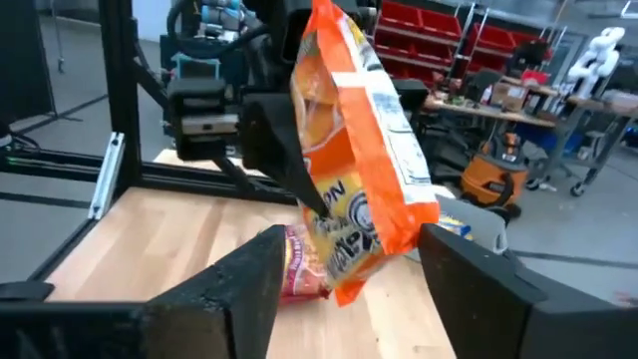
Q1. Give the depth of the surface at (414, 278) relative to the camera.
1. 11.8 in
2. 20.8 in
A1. 2

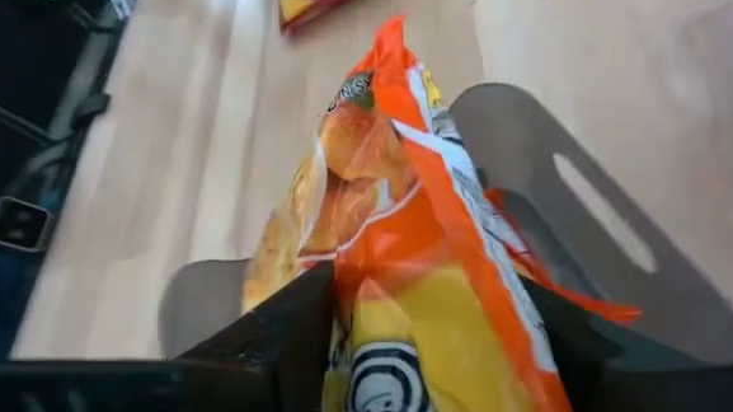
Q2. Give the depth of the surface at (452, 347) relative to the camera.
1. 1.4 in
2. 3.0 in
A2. 2

